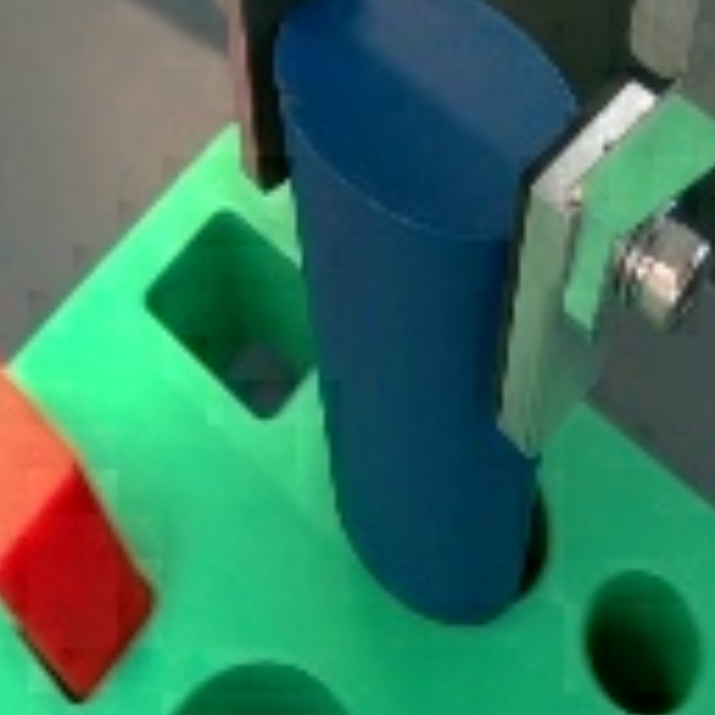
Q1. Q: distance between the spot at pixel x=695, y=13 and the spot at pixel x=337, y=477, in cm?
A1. 11.6

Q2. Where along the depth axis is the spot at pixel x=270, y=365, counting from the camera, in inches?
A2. 11.6

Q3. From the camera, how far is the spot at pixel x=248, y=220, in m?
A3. 0.260

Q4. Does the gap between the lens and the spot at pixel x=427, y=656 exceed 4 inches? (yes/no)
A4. yes

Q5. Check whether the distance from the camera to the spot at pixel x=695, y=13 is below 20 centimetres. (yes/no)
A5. yes

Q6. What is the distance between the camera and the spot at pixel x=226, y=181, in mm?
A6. 267

